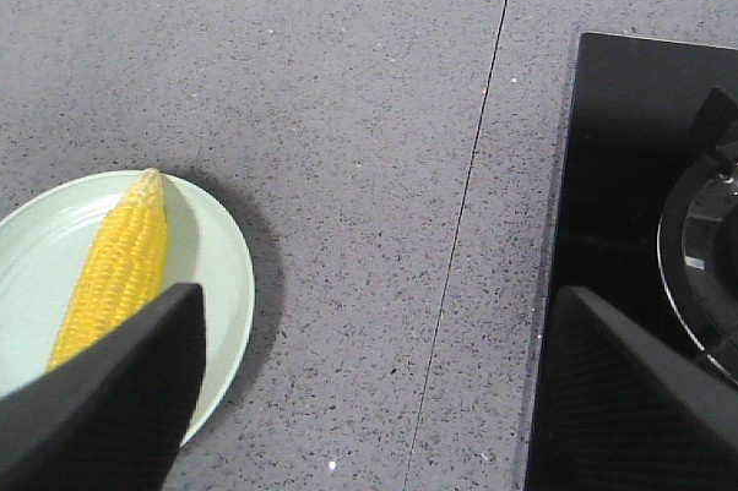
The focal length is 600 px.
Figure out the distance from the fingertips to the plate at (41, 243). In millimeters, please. 361 millimetres
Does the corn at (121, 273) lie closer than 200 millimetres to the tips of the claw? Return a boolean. False
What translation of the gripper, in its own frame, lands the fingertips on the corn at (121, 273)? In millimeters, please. Left by 146 millimetres / down by 105 millimetres / forward by 203 millimetres
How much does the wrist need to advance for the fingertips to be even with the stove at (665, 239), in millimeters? 226 millimetres
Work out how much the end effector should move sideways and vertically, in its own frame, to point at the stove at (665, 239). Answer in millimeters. Right by 172 millimetres / down by 97 millimetres
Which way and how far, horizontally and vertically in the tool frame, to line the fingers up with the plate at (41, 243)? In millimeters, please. Left by 222 millimetres / down by 115 millimetres
